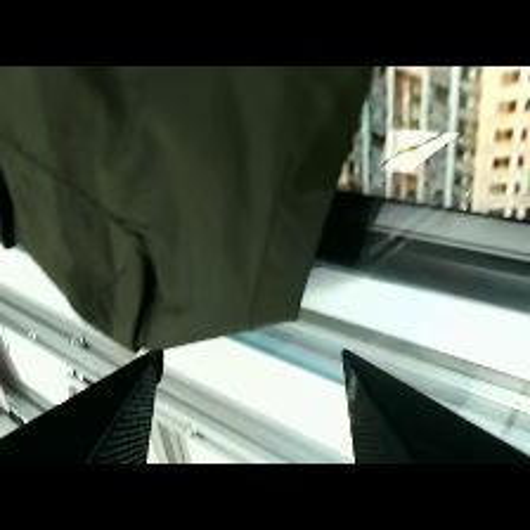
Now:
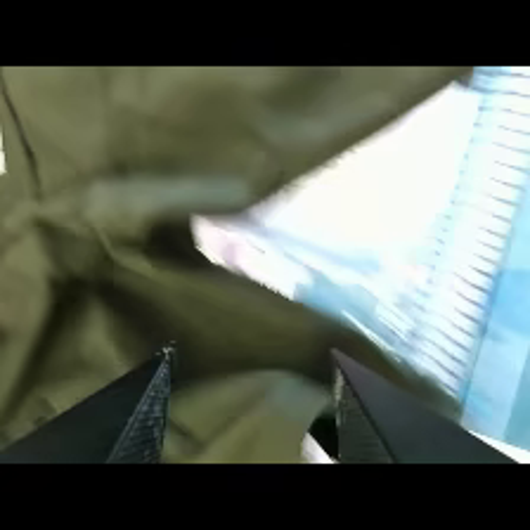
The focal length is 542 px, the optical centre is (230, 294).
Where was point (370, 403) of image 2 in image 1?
on the gripper
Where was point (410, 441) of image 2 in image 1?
on the gripper
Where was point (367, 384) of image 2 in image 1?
on the gripper
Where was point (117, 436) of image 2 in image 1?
on the gripper
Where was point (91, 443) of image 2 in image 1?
on the gripper
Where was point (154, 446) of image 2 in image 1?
on the gripper
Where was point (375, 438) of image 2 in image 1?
on the gripper
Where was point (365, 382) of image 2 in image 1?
on the gripper
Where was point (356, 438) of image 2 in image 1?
on the gripper
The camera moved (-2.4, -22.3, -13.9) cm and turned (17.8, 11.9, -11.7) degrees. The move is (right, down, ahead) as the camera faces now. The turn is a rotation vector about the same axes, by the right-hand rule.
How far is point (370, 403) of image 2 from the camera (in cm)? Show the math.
Same point in image 1: it moves with the camera, so can't triangulate
Depth by eye ≈ 12.8 cm
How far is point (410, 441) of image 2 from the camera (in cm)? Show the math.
Same point in image 1: it moves with the camera, so can't triangulate
Depth by eye ≈ 10.9 cm
